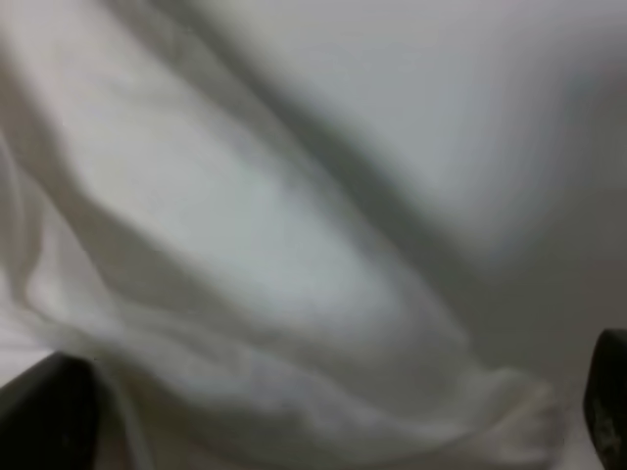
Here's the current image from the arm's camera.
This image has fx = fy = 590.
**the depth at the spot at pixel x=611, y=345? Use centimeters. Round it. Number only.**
11

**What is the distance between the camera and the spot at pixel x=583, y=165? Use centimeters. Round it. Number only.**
17

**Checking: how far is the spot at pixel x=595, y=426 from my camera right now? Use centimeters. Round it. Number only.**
12

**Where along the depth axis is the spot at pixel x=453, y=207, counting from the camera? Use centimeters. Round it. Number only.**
17

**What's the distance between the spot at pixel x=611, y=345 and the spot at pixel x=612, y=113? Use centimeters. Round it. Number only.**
9

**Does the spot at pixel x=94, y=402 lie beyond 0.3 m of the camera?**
No

